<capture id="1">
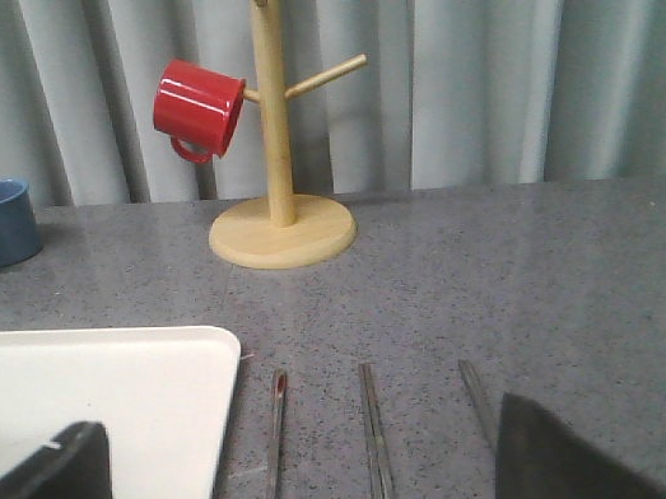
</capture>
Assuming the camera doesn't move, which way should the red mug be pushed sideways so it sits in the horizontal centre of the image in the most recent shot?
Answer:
Right.
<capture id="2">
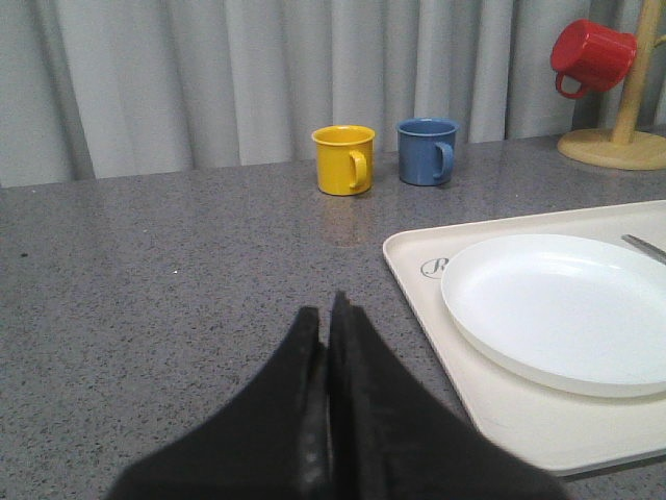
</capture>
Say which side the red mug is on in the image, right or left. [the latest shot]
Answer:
Right.
